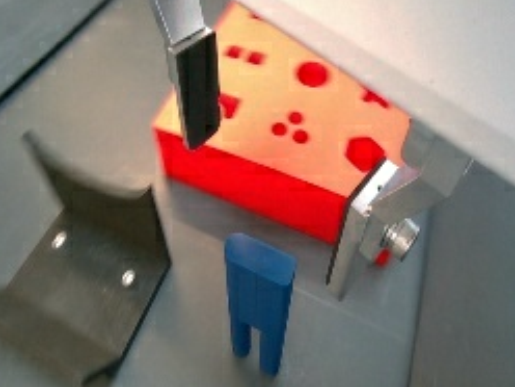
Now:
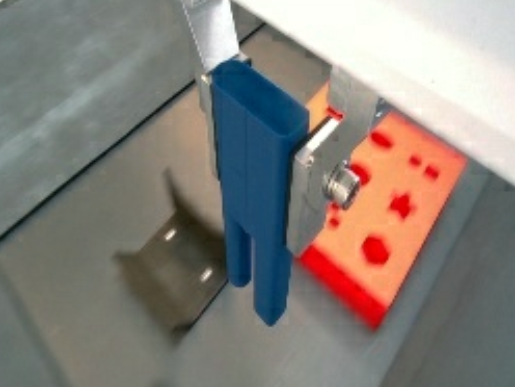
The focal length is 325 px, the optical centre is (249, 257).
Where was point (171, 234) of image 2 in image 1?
[60, 240]
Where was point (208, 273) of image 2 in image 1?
[130, 277]
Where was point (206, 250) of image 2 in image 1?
[121, 245]
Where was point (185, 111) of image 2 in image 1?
[57, 78]
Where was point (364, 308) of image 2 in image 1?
hidden
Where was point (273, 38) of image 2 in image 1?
out of view
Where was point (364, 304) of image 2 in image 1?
hidden
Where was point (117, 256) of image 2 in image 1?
out of view
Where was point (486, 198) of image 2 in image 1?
hidden
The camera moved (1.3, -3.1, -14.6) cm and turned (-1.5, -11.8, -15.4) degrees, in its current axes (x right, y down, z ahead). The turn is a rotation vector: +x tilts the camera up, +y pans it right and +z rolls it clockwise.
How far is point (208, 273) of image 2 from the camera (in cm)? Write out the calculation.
Same point in image 1: (130, 277)
Lens distortion: small
With the camera's turn undone = (130, 277) rotated by (1.5, 11.8, 15.4) degrees = (201, 246)
Parallax in y = 246 - 273 = -27 px
Pixels from centre = 246 - 257 = -11 px
Depth = (focal length * move down - pixels from centre * move ahead) / parallax = (325 * (-3.1) - (-11) * (-14.6)) / (-27) = (-1007.5 - 160.6) / (-27) = -1168.1 / (-27) = 43.3 cm
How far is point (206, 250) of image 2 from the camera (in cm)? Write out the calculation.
Same point in image 1: (121, 245)
Lens distortion: small
With the camera's turn undone = (121, 245) rotated by (1.5, 11.8, 15.4) degrees = (201, 214)
Parallax in y = 214 - 250 = -36 px
Pixels from centre = 214 - 257 = -43 px
Depth = (focal length * move down - pixels from centre * move ahead) / parallax = (325 * (-3.1) - (-43) * (-14.6)) / (-36) = (-1007.5 - 627.8) / (-36) = -1635.3 / (-36) = 45.4 cm
